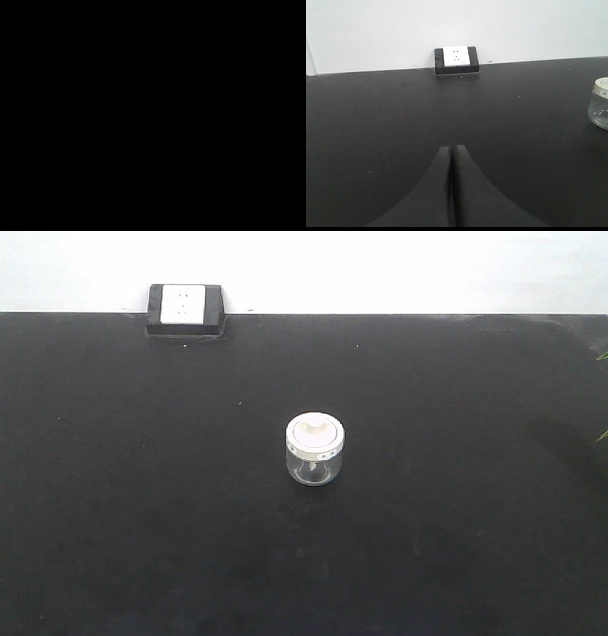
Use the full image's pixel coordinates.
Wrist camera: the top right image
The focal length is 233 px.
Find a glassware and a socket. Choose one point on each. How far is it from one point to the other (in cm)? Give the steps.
Glassware: pixel (601, 103), depth ≈ 41.6 cm
Socket: pixel (456, 59), depth ≈ 76.7 cm
Offset in the image plane ≈ 28.7 cm
Depth offset = 76.7 - 41.6 = 35.1 cm
Distance = √(offset in the image plane² + depth offset²) = √(28.7² + 35.1²) = 45.3 cm
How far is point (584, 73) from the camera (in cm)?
71.5
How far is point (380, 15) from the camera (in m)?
0.755
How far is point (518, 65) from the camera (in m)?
0.806
